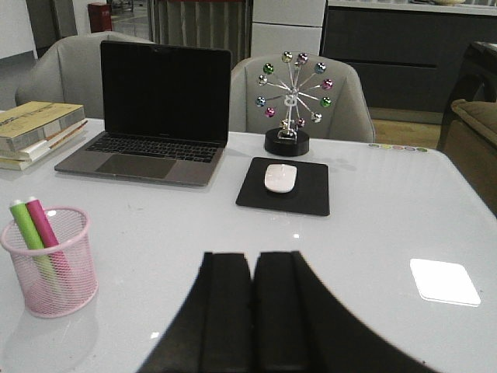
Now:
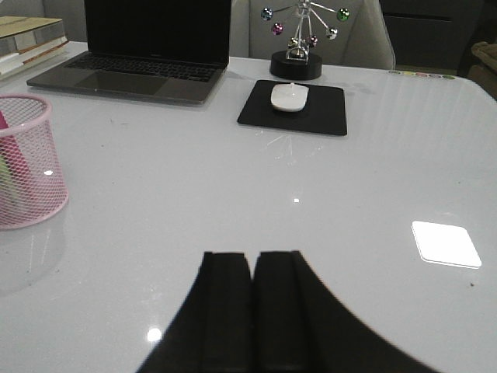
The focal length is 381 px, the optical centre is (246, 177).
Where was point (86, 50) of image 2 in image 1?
[103, 130]
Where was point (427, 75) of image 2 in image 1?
[403, 148]
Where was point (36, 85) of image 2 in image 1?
[62, 170]
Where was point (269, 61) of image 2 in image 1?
[263, 137]
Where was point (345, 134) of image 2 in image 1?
[328, 214]
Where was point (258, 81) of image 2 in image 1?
[253, 158]
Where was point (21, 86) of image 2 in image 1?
[48, 170]
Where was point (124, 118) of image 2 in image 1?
[139, 202]
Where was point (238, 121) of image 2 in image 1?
[237, 203]
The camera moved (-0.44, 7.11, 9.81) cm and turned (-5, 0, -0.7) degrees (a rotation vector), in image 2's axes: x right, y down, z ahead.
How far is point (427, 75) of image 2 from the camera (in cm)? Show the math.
Same point in image 1: (403, 148)
Lens distortion: small
With the camera's turn undone = (403, 148) rotated by (5, 0, 0.7) degrees = (405, 116)
Shift in y = 116 - 75 = 41 px
Pixels from centre = 116 - 177 = -61 px
Depth = (focal length · move down - pixels from centre · move ahead) / shift = (381 · 7.11 - (-61) · 9.81) / 41 = (2708.91 - (-598.41)) / 41 = 3307.32 / 41 = 80.7 cm
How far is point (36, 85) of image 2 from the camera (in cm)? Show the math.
Same point in image 1: (62, 170)
Lens distortion: small
With the camera's turn undone = (62, 170) rotated by (5, 0, 0.7) degrees = (61, 134)
Shift in y = 134 - 85 = 49 px
Pixels from centre = 134 - 177 = -43 px
Depth = (focal length · move down - pixels from centre · move ahead) / shift = (381 · 7.11 - (-43) · 9.81) / 49 = (2708.91 - (-421.83)) / 49 = 3130.74 / 49 = 63.9 cm
